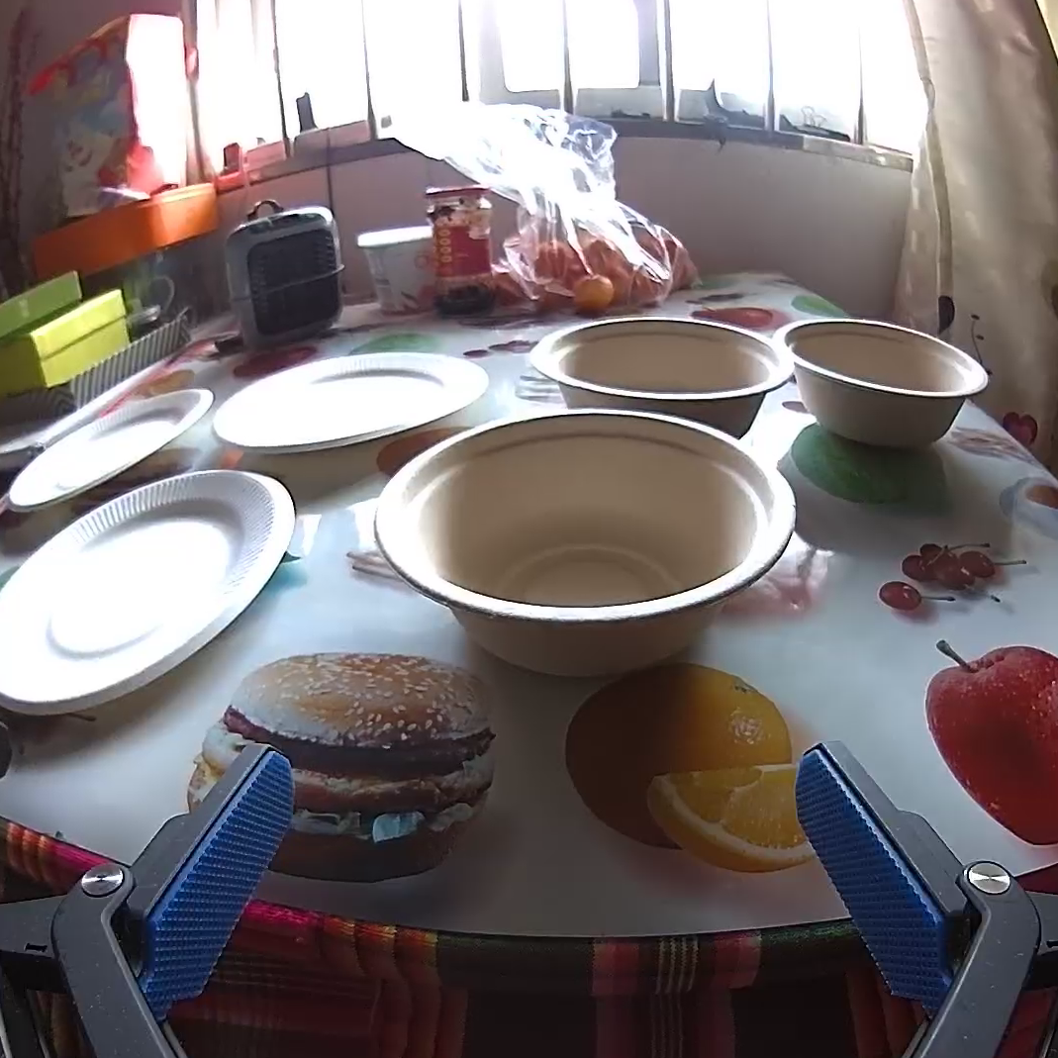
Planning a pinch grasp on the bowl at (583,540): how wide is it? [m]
0.115 m.

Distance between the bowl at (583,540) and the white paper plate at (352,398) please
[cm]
23.1 cm.

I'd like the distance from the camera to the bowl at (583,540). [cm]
24.1 cm.

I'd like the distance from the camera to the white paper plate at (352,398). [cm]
38.8 cm.

